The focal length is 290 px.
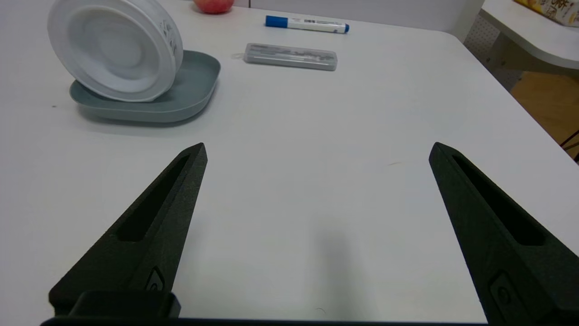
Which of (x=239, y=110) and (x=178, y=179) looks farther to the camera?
(x=239, y=110)

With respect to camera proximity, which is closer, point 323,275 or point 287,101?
point 323,275

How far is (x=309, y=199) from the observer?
0.241 metres

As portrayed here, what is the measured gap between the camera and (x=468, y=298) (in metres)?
0.193

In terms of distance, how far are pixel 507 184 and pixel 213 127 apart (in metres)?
0.292

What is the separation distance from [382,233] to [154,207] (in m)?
0.180

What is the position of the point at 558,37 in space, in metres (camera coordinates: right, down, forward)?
(0.613, -0.293, 0.669)

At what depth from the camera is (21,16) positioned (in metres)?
0.443

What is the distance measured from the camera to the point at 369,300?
7.28 inches

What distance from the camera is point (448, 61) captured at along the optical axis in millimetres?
487

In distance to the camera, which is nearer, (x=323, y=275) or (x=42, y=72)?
(x=323, y=275)

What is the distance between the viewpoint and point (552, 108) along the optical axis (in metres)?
1.820

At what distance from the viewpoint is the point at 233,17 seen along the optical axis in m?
0.528

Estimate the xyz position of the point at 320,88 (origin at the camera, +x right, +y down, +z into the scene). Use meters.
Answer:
(0.037, -0.098, 0.376)

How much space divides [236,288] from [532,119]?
0.415 metres

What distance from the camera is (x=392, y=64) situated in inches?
17.75

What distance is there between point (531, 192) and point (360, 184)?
0.167 meters
